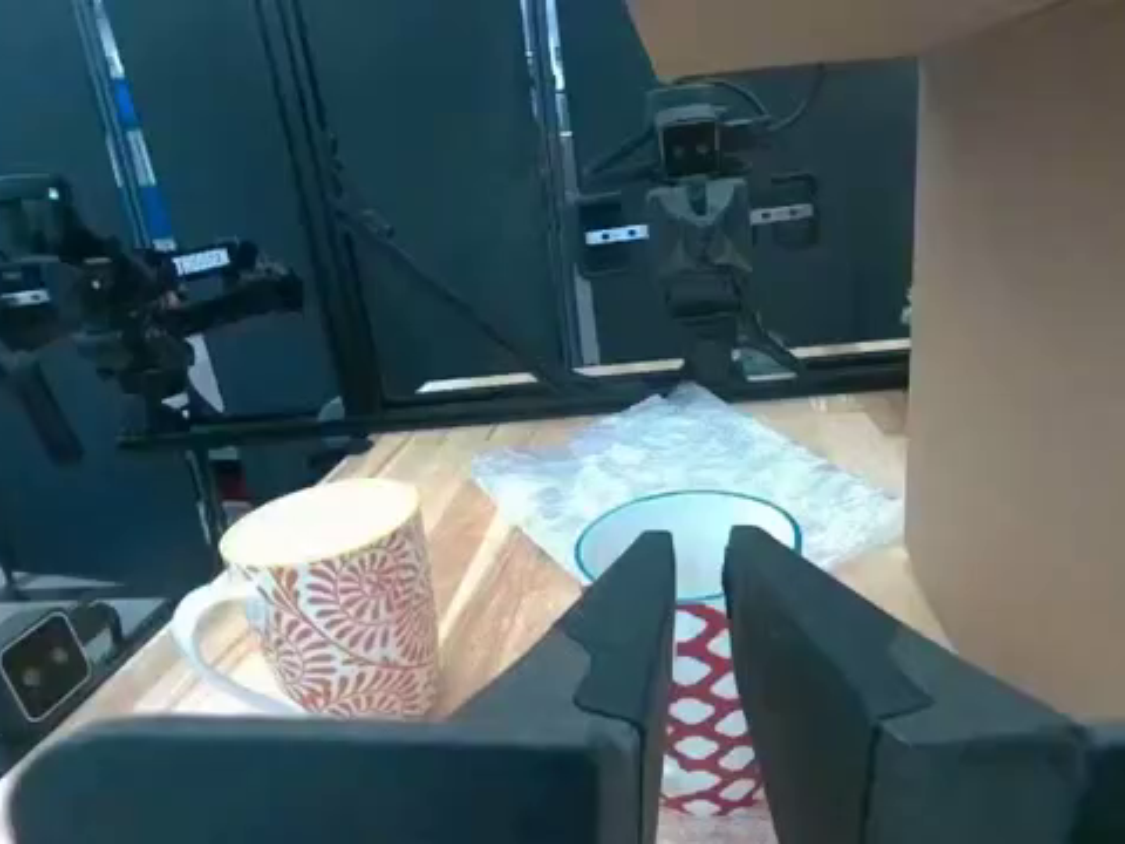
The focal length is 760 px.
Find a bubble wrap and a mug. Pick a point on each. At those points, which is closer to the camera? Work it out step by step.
Bubble wrap: pixel (680, 444), depth ≈ 66.0 cm
Mug: pixel (326, 582), depth ≈ 31.1 cm
Depths: 31.1 < 66.0
Closer: mug
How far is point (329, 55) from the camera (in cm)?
73.2
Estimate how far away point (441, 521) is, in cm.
57.0
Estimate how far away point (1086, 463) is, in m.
0.224
